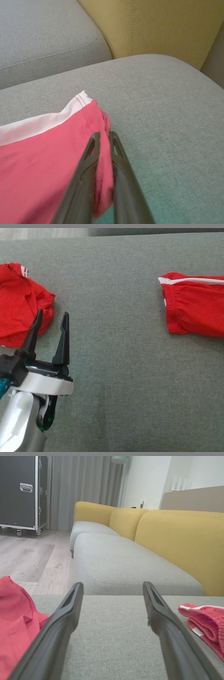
camera depth of point x=97, y=37 (centimeters) = 44.2
spatial distance the red shorts at x=11, y=168 to point x=97, y=37 (centimeters) = 40.2
more distant: the red shorts at x=11, y=168 or point x=182, y=21 = point x=182, y=21
the grey cushion at x=183, y=124 depth estimate (centimeters) = 19.2
